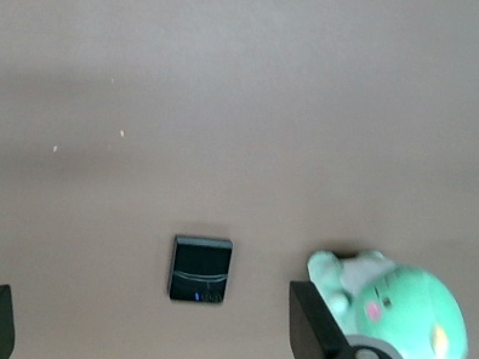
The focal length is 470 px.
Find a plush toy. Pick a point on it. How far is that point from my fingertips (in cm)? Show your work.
Where the fingertips would meet: at (151, 291), depth ~ 16.4 cm
Plush toy: at (380, 300), depth ~ 46.7 cm
Ahead = object depth - fingertip depth = 46.7 - 16.4 = 30.3 cm
Right of the fingertips ~ 20.9 cm
Down from the fingertips ~ 12.0 cm
Straight-line distance = sqrt(ahead**2 + right**2 + down**2) = sqrt(30.3**2 + 20.9**2 + 12.0**2) = 38.7 cm
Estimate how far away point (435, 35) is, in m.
0.58
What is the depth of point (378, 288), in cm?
47.8
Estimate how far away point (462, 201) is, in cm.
61.6
